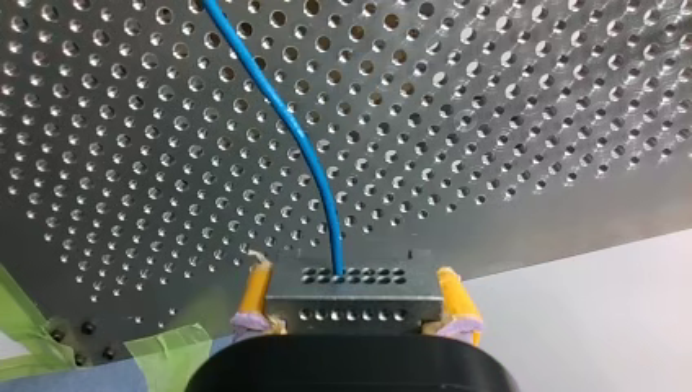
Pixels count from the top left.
Which of the two, the surface at [304, 275] or the surface at [532, 162], is further from the camera?

the surface at [532, 162]

Which of the two, the surface at [7, 141] or the grey connector block at [350, 283], is further from the camera?

the surface at [7, 141]

Which of the two, the surface at [555, 22] or the surface at [666, 288], is further from the camera?

the surface at [666, 288]

Which of the two, the surface at [126, 299] or the surface at [467, 142], is further from the camera?

the surface at [126, 299]

How far apart are the surface at [467, 142] and the grey connector block at [350, 283] in real space, point to point?

0.222 m

